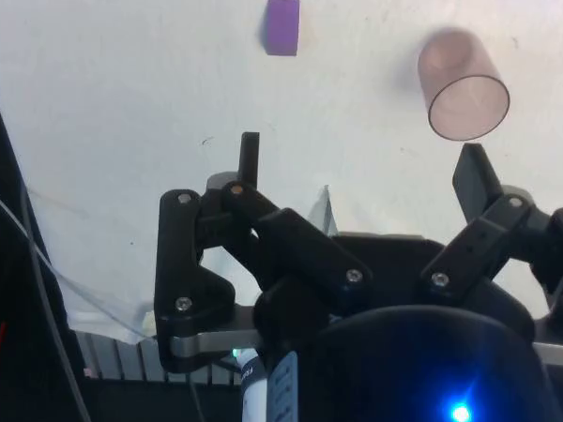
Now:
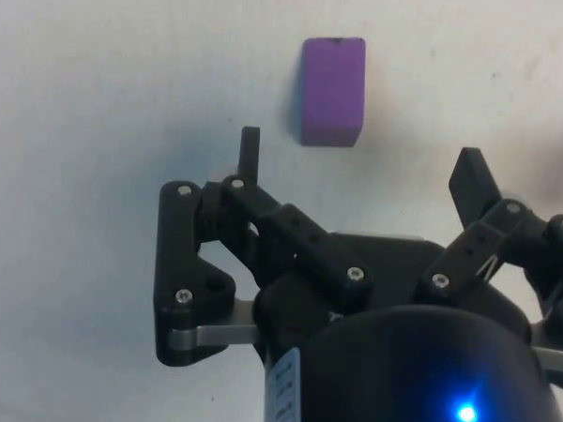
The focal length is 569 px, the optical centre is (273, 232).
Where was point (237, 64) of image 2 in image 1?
[234, 12]
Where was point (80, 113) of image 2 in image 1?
[149, 36]
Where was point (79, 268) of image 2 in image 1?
[140, 129]
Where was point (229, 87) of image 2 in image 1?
[229, 24]
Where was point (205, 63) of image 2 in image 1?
[216, 11]
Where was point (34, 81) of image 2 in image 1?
[126, 19]
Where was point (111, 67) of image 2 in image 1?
[167, 12]
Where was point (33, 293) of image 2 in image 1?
[112, 145]
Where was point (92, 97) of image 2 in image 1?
[156, 28]
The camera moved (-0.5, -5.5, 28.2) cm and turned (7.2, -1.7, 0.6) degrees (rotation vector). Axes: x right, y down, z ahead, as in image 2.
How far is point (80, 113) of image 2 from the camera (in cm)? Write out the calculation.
Same point in image 1: (149, 36)
Lens distortion: small
Corrected for the turn = (149, 36) rotated by (-7.2, 1.7, -0.6) degrees = (169, 115)
Shift in x = 169 − 80 = 89 px
Pixels from centre = 169 − 273 = -104 px
Depth = (focal length × move right − pixels from centre × move ahead) ÷ shift = (569 × (-0.5) − (-104) × 28.2) ÷ 89 = (-284.5 − (-2932.8)) ÷ 89 = 2648.3 ÷ 89 = 29.8 cm
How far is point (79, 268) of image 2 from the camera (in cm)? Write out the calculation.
Same point in image 1: (140, 129)
Lens distortion: small
Corrected for the turn = (140, 129) rotated by (-7.2, 1.7, -0.6) degrees = (159, 203)
Shift in x = 159 − 79 = 80 px
Pixels from centre = 159 − 273 = -114 px
Depth = (focal length × move right − pixels from centre × move ahead) ÷ shift = (569 × (-0.5) − (-114) × 28.2) ÷ 80 = (-284.5 − (-3214.8)) ÷ 80 = 2930.3 ÷ 80 = 36.6 cm
